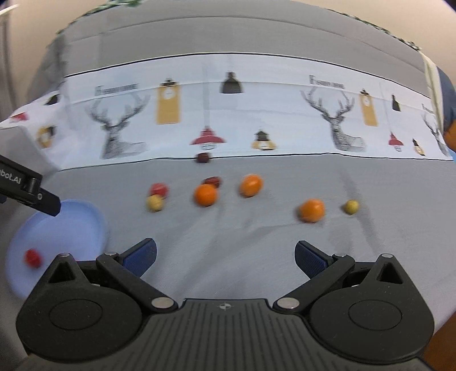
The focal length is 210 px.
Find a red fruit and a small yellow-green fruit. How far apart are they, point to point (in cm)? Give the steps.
Red fruit: at (159, 188), depth ≈ 35.4 cm
Small yellow-green fruit: at (156, 202), depth ≈ 33.3 cm
Difference across the image ≈ 2.3 cm
Depth difference = 35.4 - 33.3 = 2.1 cm
Total distance = √(difference across the image² + depth difference²) = √(2.3² + 2.1²) = 3.1 cm
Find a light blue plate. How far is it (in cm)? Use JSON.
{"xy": [78, 231], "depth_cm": 27.5}
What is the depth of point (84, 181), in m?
0.392
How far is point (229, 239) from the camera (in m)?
0.288
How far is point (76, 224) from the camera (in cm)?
28.3
